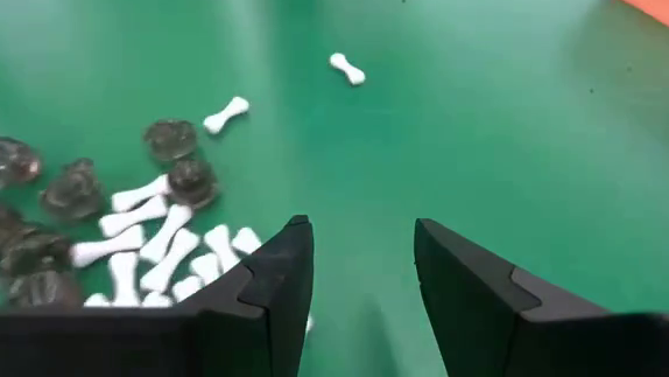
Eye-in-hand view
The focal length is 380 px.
### Determine the axial distance between the fingertips and the Halloween decoration @ [169, 237].
Approx. 3.3 cm.

### can u tell if the Halloween decoration @ [169, 237] is left or right of gripper
Left.

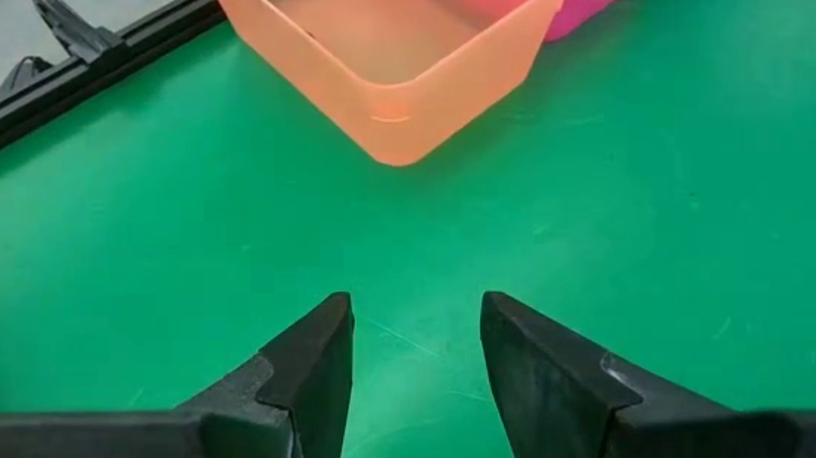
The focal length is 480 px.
### Determine the axial distance between the fingertips and the orange bin @ [398, 36].
Approx. 24.1 cm.

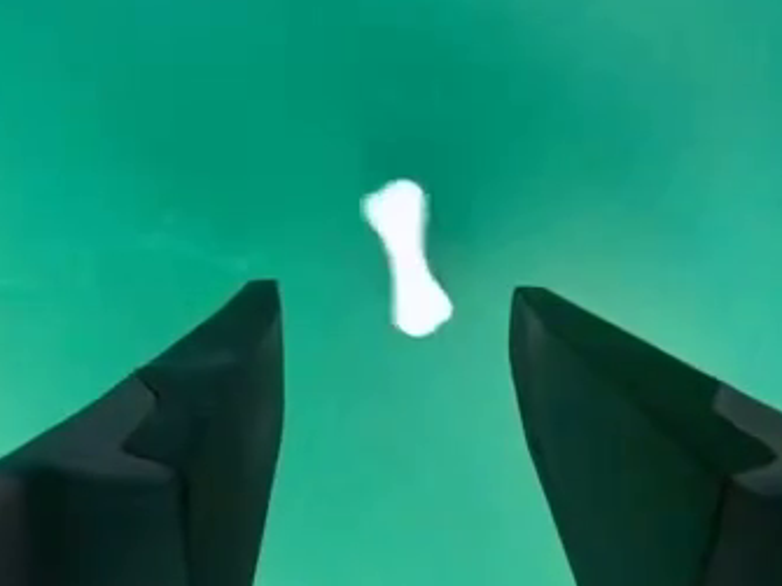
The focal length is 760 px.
### Determine the axial distance between the fingertips and the stray white bone.
Approx. 1.7 cm.

